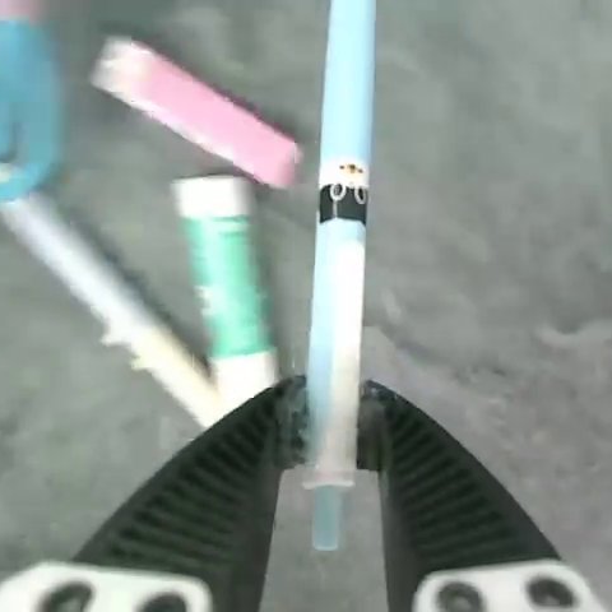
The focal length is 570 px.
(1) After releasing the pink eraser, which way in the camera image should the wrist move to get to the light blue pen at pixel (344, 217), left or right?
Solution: Right
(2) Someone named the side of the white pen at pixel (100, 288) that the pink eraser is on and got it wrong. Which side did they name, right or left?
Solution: Left
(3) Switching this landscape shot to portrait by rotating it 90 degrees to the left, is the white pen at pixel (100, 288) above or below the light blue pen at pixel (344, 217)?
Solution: Below
